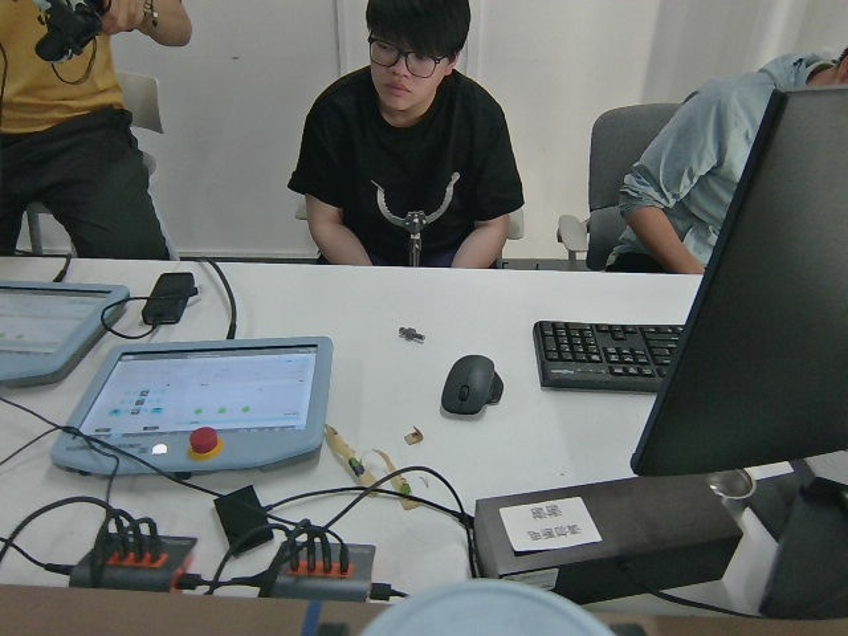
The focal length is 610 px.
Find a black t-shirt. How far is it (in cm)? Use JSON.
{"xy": [351, 151], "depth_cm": 135.8}
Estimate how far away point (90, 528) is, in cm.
61.9
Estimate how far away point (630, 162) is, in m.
1.535
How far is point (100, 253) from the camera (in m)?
1.267
